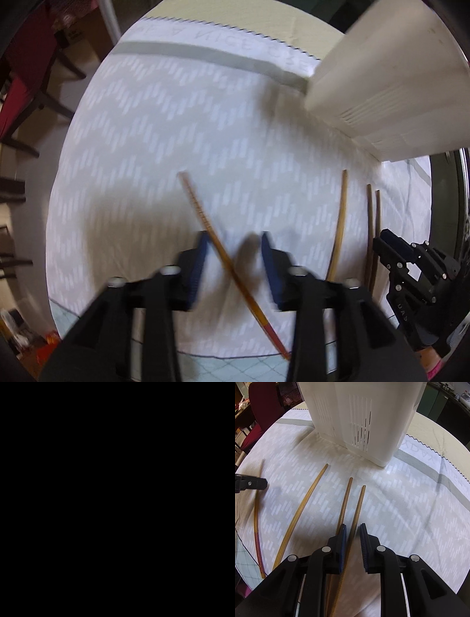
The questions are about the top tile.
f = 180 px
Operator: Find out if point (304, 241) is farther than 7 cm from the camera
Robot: yes
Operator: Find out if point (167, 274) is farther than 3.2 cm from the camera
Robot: yes
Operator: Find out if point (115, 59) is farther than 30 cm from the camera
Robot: no
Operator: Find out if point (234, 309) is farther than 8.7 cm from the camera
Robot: yes
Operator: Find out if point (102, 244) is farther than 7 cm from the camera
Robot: yes
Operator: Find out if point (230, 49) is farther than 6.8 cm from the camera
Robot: yes
